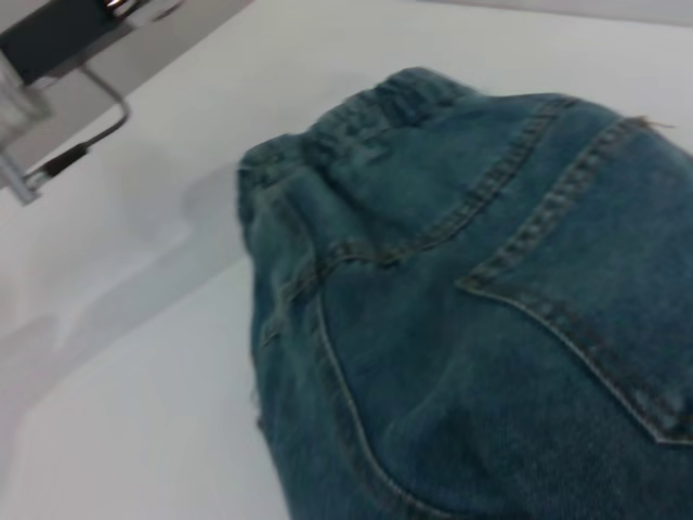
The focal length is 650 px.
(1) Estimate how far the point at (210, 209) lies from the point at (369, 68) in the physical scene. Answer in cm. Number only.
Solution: 17.1
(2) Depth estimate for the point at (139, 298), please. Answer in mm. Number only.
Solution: 439
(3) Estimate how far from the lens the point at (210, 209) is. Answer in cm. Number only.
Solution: 47.8
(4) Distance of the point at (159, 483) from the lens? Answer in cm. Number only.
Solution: 32.0
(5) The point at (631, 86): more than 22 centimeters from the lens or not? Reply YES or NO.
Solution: YES.
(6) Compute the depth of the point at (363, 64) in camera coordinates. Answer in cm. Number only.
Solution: 53.3
